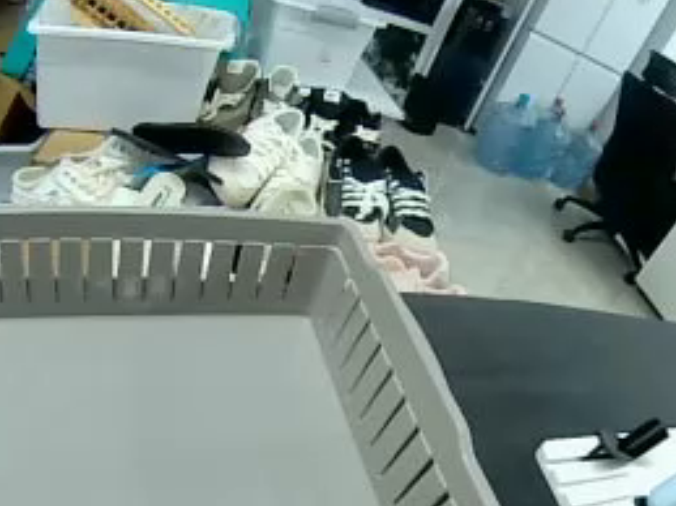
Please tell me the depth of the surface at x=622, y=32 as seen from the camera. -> 3.09 m
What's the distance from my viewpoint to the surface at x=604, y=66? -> 3.23 m
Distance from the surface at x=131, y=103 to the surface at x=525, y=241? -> 1.97 m
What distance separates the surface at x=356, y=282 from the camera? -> 0.36 m
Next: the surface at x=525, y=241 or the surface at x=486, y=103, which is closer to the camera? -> the surface at x=525, y=241
